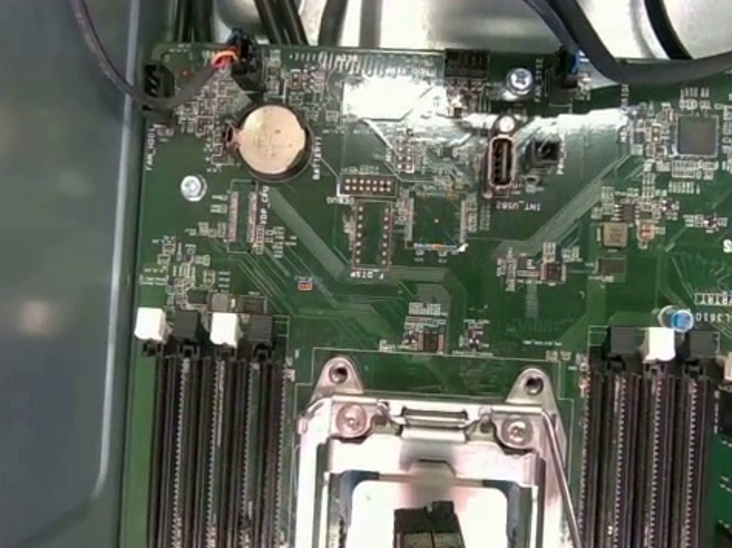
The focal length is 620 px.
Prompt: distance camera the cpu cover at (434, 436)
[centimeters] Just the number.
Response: 16.9

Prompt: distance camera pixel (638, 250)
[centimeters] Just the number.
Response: 17.3

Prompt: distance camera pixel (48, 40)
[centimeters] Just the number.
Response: 14.2

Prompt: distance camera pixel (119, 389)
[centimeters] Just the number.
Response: 18.0

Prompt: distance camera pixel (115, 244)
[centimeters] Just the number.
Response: 17.8

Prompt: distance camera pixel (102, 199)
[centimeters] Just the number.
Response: 17.1

